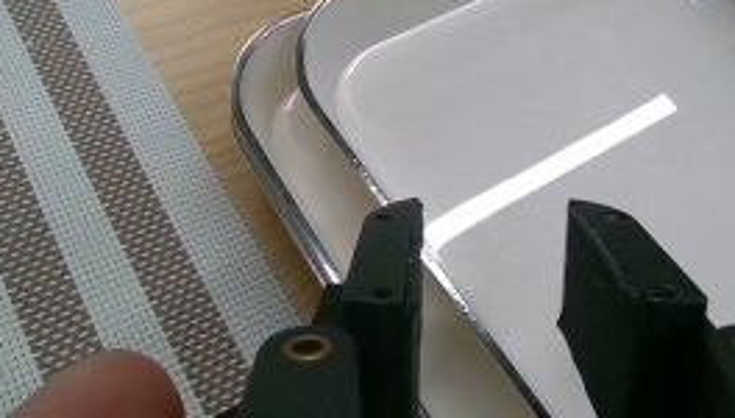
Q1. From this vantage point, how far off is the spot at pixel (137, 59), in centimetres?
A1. 17.1 centimetres

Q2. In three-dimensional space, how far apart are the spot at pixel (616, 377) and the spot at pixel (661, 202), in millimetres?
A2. 103 millimetres

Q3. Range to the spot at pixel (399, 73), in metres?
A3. 0.174 metres

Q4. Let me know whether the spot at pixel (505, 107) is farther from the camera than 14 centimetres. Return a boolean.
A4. True

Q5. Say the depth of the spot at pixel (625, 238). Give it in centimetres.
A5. 8.2 centimetres

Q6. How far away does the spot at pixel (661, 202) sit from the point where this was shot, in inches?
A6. 6.3 inches

